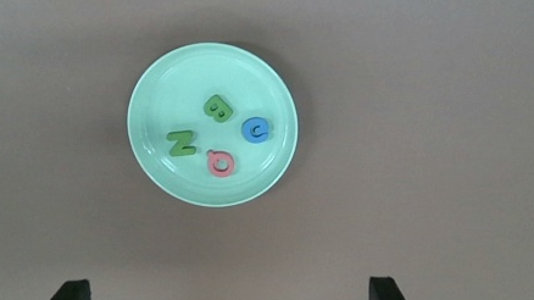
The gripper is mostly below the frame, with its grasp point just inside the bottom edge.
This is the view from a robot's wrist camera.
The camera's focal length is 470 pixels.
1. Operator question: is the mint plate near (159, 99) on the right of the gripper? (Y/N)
N.
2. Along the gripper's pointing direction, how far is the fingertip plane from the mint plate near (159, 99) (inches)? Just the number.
16.0
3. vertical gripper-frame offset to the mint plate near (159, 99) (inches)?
1.3 up
